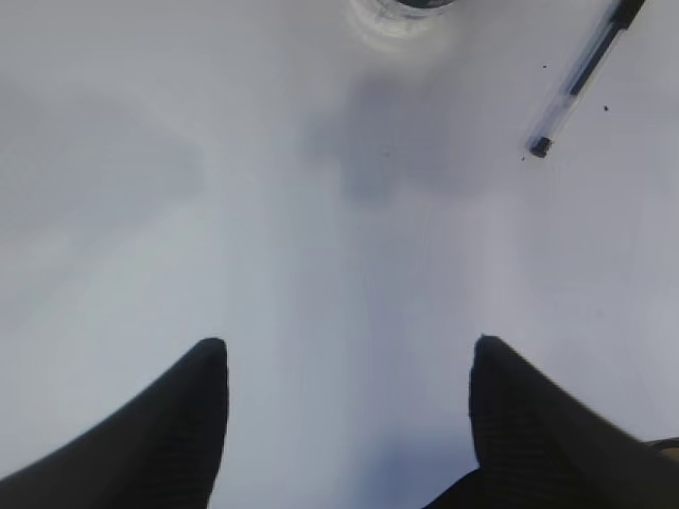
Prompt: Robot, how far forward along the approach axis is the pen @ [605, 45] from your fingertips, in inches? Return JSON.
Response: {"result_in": 8.2}

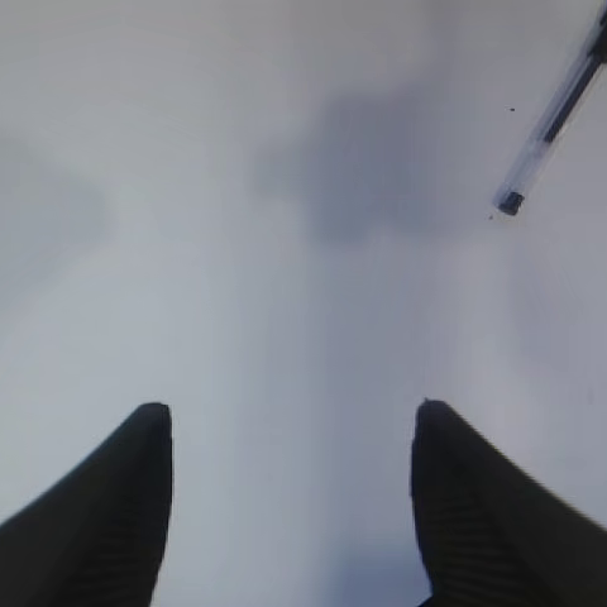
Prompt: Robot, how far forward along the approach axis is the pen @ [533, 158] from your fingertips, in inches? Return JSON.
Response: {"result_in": 7.6}

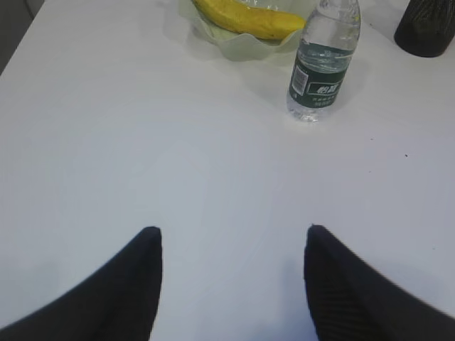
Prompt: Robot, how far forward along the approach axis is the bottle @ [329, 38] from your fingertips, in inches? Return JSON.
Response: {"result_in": 11.0}

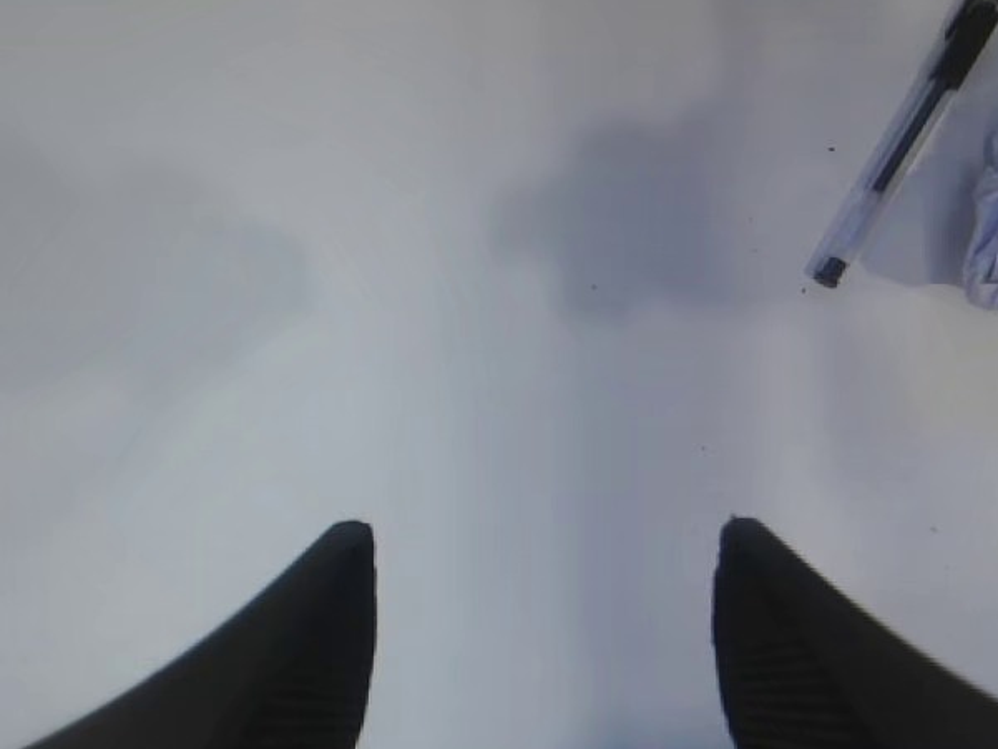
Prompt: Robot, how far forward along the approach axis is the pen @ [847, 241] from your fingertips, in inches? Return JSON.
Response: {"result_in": 7.5}

